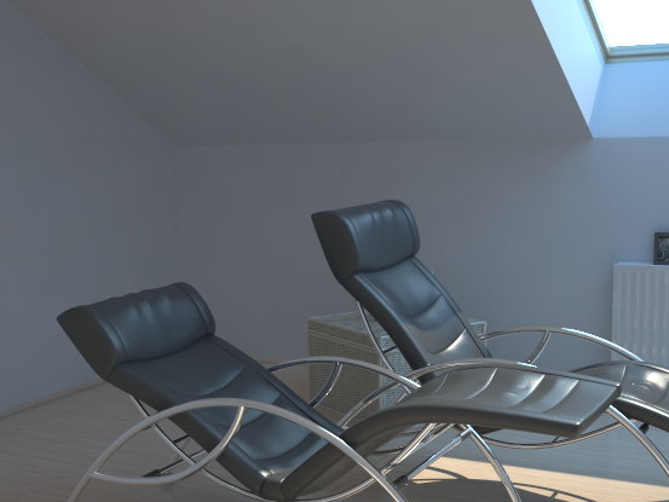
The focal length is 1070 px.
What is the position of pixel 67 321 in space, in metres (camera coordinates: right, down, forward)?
(-1.03, 0.27, 4.09)

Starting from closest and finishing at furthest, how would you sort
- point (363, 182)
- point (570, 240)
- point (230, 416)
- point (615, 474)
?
point (230, 416) → point (615, 474) → point (570, 240) → point (363, 182)

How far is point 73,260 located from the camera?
6.60 meters

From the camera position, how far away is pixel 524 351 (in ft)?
21.7

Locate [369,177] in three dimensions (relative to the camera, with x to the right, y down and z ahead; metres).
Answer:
(0.22, -0.47, 6.94)

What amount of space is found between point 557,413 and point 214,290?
174 inches

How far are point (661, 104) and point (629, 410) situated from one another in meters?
2.58

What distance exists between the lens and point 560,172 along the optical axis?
639 cm

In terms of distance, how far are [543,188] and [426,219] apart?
0.76 metres

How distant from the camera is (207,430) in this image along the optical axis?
3.91 m

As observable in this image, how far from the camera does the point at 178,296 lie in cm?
456

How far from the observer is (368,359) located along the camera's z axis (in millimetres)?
5776

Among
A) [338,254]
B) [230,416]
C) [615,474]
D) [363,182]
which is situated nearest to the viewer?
[230,416]

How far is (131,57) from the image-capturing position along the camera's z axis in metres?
6.41

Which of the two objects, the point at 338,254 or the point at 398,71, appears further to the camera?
the point at 398,71

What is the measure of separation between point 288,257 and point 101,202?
1311 mm

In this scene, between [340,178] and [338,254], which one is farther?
[340,178]

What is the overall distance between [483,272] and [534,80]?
1.36 metres

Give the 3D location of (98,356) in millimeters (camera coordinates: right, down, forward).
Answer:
(-903, 402, 4049)

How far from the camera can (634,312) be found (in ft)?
20.2

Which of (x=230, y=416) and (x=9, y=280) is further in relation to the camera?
(x=9, y=280)

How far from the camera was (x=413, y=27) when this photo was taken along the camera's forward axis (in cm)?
552

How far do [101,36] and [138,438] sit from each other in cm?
234
